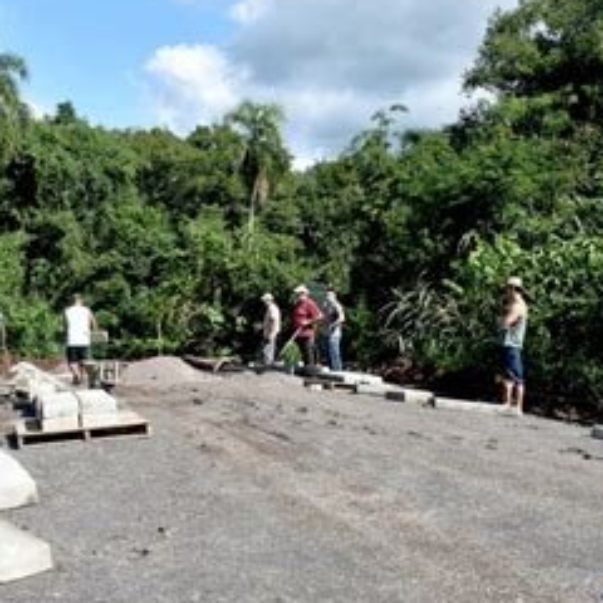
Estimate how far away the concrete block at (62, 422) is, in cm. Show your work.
Opposite edges: (39, 424), (80, 423)
Actual size ~ 39.9 cm
Apparent size = sqrt((80 - 39)**2 + (424 - 423)**2) = 41 px
Focal length ~ 960 px
Depth = focal length * actual size / apparent size = 960 * 39.9 / 41 = 934.2 cm
